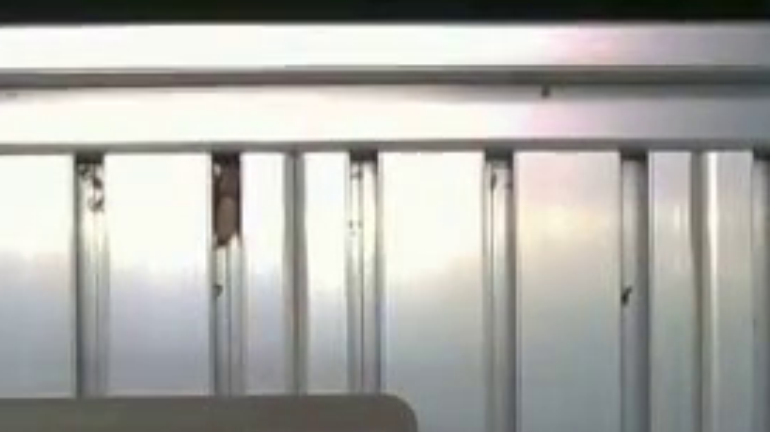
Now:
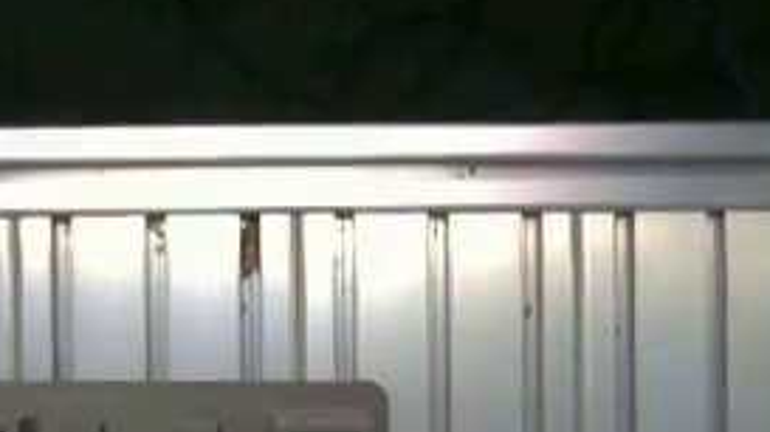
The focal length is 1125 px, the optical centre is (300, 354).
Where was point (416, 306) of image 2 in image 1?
[466, 287]
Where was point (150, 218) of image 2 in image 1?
[82, 159]
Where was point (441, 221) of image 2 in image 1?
[503, 164]
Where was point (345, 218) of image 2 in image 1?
[365, 159]
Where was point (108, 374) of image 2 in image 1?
[19, 389]
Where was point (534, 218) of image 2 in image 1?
[637, 160]
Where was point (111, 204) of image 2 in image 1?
[24, 138]
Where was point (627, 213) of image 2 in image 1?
out of view
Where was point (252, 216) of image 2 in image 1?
[230, 155]
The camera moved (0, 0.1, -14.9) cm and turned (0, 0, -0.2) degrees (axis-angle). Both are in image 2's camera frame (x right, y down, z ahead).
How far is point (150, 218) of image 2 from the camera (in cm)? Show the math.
In image 1: (82, 159)
Lens distortion: small
With the camera's turn undone = (82, 159) rotated by (0, 0, 0.2) degrees = (83, 158)
Parallax in x = 83 − 150 = -67 px
Pixels from centre = 83 − 300 = -217 px
Depth = (focal length × move right − pixels from centre × move ahead) ÷ parallax = (1125 × 0 − (-217) × (-14.9)) ÷ (-67) = (0 − 3233.3) ÷ (-67) = -3233.3 ÷ (-67) = 48.3 cm
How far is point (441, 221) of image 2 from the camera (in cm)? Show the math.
In image 1: (503, 164)
Lens distortion: small
With the camera's turn undone = (503, 164) rotated by (0, 0, 0.2) degrees = (504, 165)
Parallax in x = 504 − 441 = 63 px
Pixels from centre = 504 − 300 = 204 px
Depth = (focal length × move right − pixels from centre × move ahead) ÷ parallax = (1125 × 0 − 204 × (-14.9)) ÷ 63 = (0 − (-3039.6)) ÷ 63 = 3039.6 ÷ 63 = 48.2 cm
